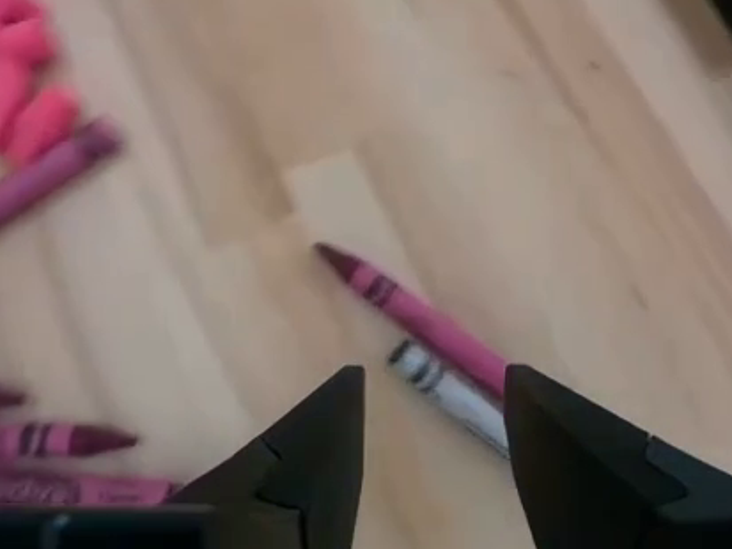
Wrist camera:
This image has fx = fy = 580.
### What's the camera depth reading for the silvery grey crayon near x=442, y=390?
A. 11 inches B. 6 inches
B

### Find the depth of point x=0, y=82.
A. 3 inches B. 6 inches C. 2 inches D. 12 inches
B

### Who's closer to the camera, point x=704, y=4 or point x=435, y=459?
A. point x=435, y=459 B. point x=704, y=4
A

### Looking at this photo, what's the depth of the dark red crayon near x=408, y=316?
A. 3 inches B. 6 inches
B

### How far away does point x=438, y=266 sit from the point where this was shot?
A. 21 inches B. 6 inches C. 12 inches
B

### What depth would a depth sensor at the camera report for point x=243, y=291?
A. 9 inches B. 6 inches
B

